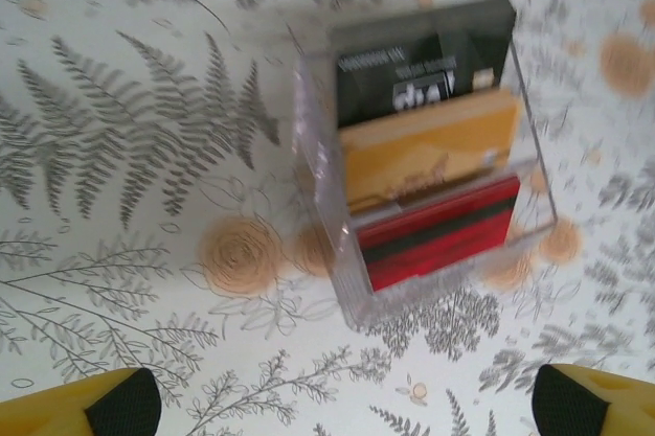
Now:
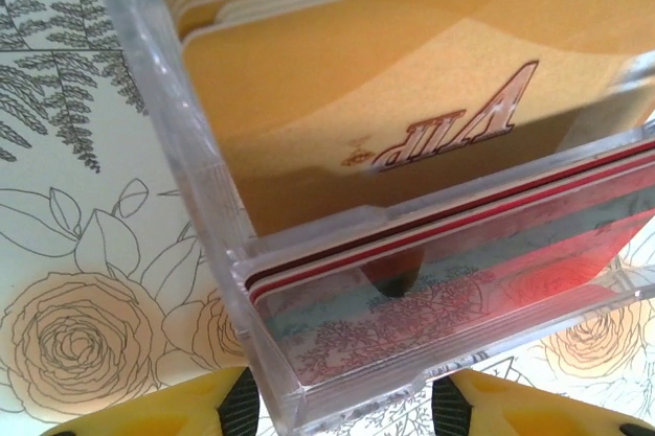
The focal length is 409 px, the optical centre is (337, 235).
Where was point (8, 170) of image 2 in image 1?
[214, 168]
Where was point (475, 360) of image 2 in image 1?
[439, 272]
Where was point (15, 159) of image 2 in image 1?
[216, 163]
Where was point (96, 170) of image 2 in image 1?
[252, 170]
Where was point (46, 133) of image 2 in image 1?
[231, 152]
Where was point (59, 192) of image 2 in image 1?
[235, 179]
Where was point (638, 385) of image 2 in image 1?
[531, 293]
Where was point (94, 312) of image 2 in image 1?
[247, 238]
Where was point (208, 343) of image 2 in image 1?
[302, 257]
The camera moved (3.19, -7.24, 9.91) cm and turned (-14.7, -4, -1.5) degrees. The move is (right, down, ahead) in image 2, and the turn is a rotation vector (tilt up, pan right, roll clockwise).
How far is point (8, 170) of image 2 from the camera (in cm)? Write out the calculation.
Same point in image 1: (214, 168)
Lens distortion: small
With the camera's turn undone = (214, 168) rotated by (14.7, 4, 1.5) degrees = (239, 52)
Shift in x = 239 − 8 = 231 px
Pixels from centre = 239 − 337 = -98 px
Depth = (focal length × move right − pixels from centre × move ahead) ÷ shift = (409 × 3.19 − (-98) × 9.91) ÷ 231 = (1304.71 − (-971.18)) ÷ 231 = 2275.89 ÷ 231 = 9.9 cm
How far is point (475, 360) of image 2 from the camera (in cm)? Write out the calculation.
Same point in image 1: (439, 272)
Lens distortion: small
With the camera's turn undone = (439, 272) rotated by (14.7, 4, 1.5) degrees = (472, 169)
Shift in y = 169 − 360 = -191 px
Pixels from centre = 169 − 235 = -66 px
Depth = (focal length × move down − pixels from centre × move ahead) ÷ shift = (409 × (-7.24) − (-66) × 9.91) ÷ (-191) = (-2961.16 − (-654.06)) ÷ (-191) = -2307.1 ÷ (-191) = 12.1 cm
